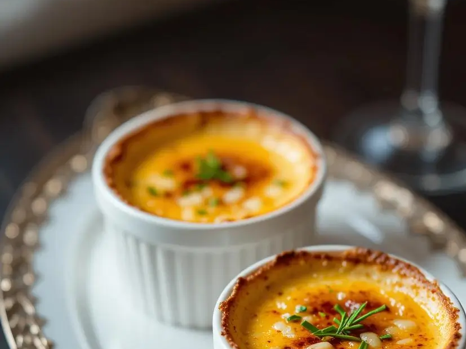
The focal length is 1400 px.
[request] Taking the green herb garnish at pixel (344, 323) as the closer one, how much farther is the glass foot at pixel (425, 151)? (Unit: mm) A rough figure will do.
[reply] 228mm.
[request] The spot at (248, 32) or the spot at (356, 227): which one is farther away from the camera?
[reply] The spot at (248, 32).
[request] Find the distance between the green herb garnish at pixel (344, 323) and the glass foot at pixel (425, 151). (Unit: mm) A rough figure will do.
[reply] 246mm.
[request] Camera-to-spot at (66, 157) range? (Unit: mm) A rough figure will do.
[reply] 663mm.
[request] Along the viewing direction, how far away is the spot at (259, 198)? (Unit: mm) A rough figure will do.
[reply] 583mm.
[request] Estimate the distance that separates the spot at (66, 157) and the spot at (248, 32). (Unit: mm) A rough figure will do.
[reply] 205mm.
